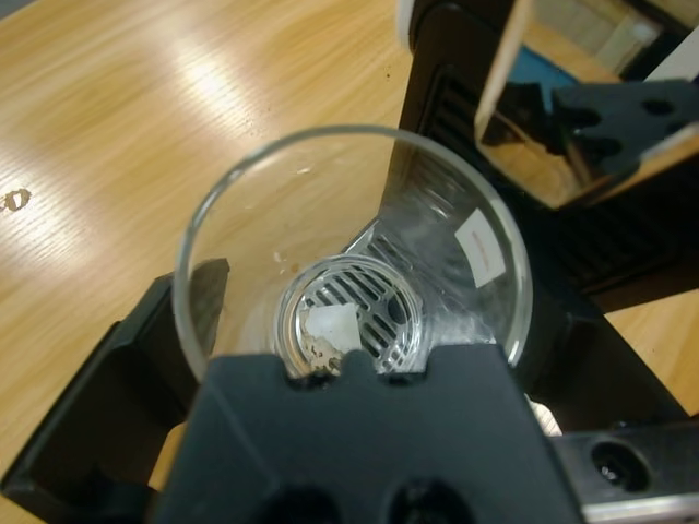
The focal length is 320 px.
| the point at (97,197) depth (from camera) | 18.4 centimeters |
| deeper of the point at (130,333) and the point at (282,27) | the point at (282,27) |
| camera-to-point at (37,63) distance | 21.2 centimeters |
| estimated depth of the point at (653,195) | 6.3 centimeters |
